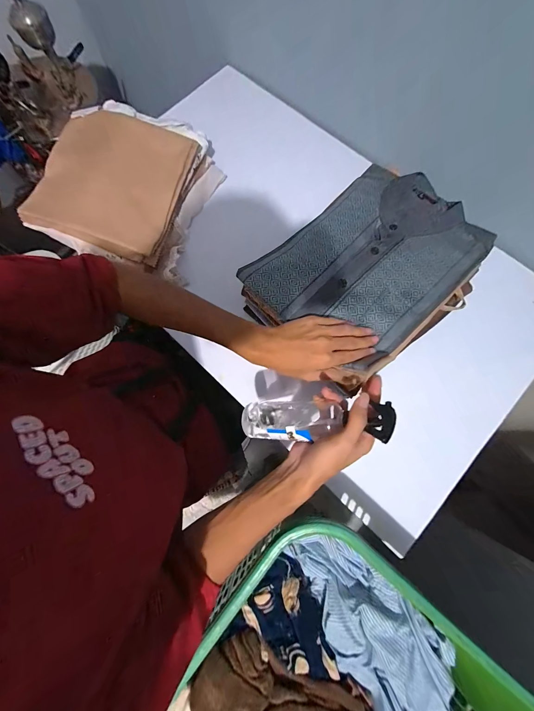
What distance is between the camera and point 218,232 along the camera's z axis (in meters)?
0.58

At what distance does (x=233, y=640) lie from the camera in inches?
17.23

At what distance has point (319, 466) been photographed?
11.63 inches

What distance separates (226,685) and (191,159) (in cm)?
91.9

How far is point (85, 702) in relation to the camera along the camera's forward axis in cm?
16.9

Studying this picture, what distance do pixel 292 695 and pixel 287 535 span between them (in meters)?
0.29

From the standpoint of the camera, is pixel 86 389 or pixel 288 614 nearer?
pixel 86 389

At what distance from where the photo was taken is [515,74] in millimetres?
390

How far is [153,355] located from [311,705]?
2.048 ft

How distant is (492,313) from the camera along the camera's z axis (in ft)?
1.77

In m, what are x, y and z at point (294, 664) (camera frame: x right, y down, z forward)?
(0.042, 0.482, 0.408)

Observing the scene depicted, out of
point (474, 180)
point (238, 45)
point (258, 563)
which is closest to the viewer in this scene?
point (258, 563)

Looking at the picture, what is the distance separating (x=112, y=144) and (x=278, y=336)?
0.52 meters

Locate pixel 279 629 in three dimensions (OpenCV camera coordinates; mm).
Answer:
(20, 456, 435)

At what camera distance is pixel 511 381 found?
1.634 ft

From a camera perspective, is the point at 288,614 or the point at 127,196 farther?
the point at 127,196

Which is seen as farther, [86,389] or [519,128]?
[519,128]

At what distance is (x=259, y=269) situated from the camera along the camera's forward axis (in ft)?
1.34

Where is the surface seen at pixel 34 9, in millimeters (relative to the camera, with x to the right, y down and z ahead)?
(-565, -841, 637)

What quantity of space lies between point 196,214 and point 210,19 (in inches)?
19.50

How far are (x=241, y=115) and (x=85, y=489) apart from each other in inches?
33.46

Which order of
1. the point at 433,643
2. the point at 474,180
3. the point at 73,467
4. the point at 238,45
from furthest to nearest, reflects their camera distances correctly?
the point at 238,45 → the point at 474,180 → the point at 433,643 → the point at 73,467

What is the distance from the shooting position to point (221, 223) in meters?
0.58
